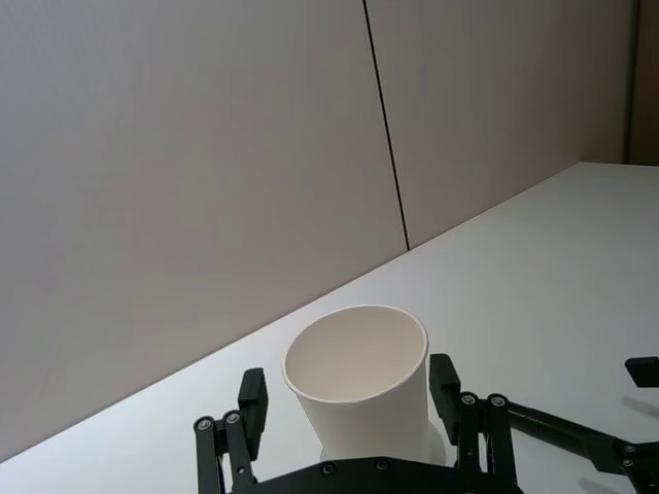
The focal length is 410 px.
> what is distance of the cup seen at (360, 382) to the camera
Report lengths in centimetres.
about 28.4 centimetres
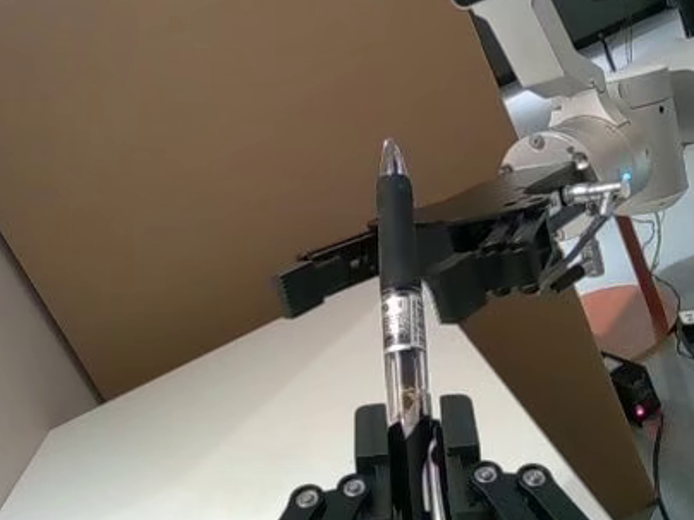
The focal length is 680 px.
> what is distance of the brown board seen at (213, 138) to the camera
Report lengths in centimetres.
about 91.6 centimetres
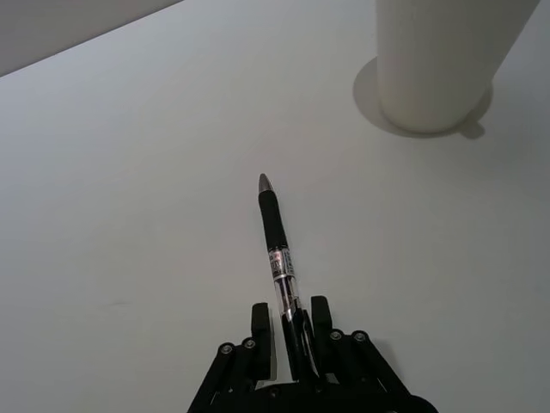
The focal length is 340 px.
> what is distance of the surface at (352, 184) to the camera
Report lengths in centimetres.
about 19.3 centimetres
